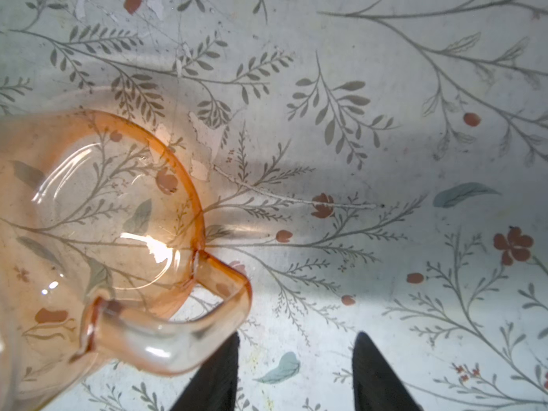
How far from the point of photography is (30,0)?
0.13 metres

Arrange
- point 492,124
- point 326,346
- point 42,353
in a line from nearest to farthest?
point 492,124
point 326,346
point 42,353

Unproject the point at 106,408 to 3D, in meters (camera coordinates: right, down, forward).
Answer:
(-0.098, 0.113, 0.171)

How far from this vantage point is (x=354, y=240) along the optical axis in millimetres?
134

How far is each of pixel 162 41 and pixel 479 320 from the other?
0.21m

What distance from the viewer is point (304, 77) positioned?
12.3 centimetres

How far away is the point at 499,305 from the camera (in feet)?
0.43

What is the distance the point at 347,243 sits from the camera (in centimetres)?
13.5

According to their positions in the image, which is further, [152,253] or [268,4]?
[152,253]

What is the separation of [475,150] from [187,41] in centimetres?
14.7

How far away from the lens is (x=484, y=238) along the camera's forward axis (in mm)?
126

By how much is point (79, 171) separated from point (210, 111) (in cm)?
7.4

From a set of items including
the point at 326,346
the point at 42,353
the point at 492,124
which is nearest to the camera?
the point at 492,124

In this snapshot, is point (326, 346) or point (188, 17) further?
point (326, 346)

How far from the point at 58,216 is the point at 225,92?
10.9 centimetres

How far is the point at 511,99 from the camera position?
0.370 ft

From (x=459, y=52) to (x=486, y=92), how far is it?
2.2 centimetres

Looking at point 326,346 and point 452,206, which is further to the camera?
point 326,346

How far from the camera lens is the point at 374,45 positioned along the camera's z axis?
11.7cm

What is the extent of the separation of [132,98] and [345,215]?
11.9cm

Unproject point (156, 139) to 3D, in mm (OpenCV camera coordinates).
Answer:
(-58, -31, 137)

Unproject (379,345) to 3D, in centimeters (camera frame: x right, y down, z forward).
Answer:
(5.9, 7.2, 14.3)

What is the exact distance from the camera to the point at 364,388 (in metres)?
0.08
